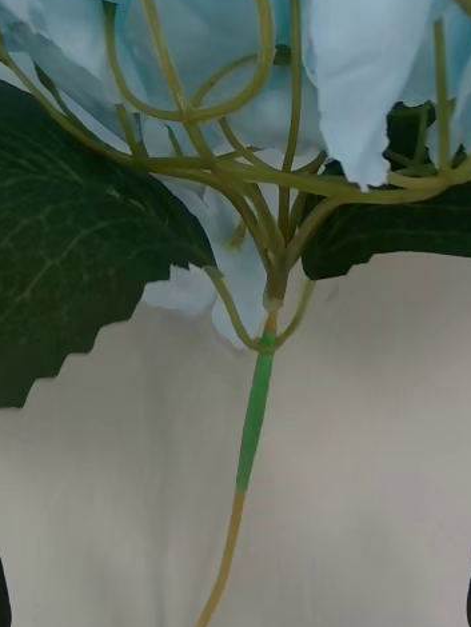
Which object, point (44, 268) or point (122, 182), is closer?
point (44, 268)

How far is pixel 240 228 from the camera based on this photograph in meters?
0.156

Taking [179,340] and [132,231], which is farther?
[179,340]

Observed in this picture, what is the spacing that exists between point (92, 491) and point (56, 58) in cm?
14.2

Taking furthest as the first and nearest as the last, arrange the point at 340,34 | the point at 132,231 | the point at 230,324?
1. the point at 230,324
2. the point at 132,231
3. the point at 340,34

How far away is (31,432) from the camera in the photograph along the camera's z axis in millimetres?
179

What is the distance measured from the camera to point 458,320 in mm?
158

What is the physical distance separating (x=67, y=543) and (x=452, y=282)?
0.518ft

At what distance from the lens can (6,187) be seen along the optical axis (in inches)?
3.16

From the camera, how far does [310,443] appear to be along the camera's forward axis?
171mm

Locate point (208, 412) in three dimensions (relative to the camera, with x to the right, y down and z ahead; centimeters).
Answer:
(-0.9, 3.2, 17.2)

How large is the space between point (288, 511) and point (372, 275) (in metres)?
0.083

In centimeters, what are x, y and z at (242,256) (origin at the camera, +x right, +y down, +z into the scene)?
(0.2, -1.7, 15.8)

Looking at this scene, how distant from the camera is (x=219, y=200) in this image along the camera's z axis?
155mm

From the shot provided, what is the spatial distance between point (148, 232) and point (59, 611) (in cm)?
16.9

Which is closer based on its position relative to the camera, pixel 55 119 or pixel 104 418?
pixel 55 119

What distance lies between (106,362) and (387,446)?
0.310ft

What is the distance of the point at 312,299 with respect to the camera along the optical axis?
6.34 inches

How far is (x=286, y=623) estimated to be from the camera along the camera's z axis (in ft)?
0.607

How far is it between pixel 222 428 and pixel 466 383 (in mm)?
78

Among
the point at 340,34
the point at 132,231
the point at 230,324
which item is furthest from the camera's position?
the point at 230,324

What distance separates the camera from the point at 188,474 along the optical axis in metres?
0.177

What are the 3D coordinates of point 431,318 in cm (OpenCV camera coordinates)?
(5.9, 0.1, 15.9)
